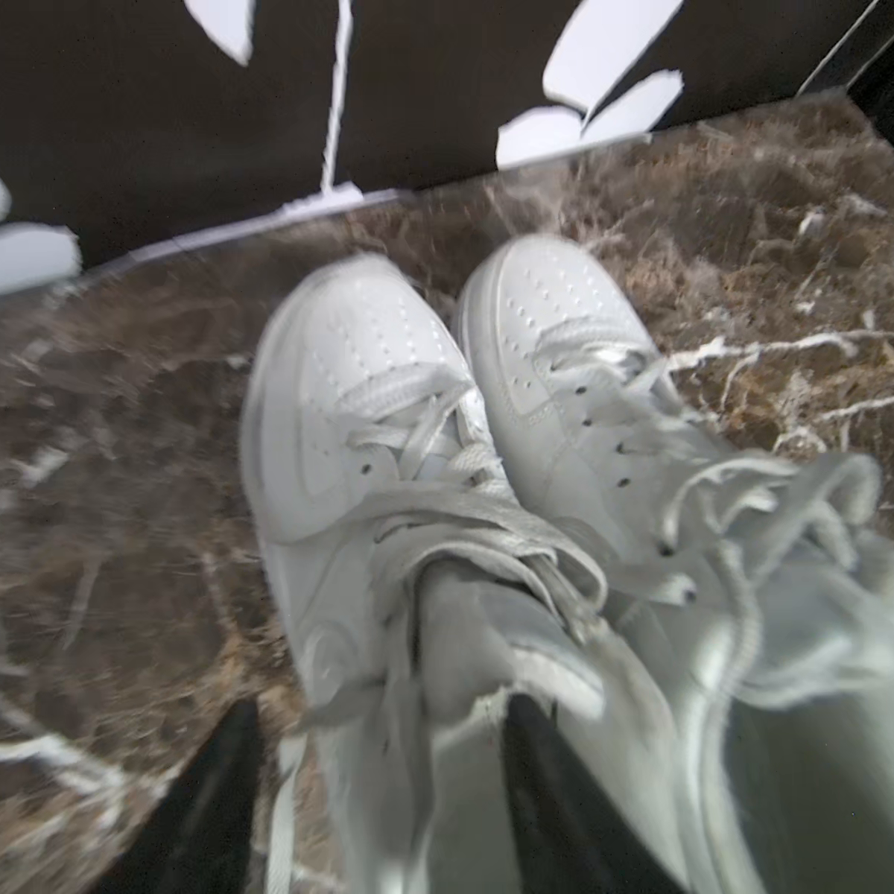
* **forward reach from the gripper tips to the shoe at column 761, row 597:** 2.9 centimeters
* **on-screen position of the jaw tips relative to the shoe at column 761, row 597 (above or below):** below
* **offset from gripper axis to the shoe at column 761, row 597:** right by 9.3 centimeters, then up by 0.0 centimeters
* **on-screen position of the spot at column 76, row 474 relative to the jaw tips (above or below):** above
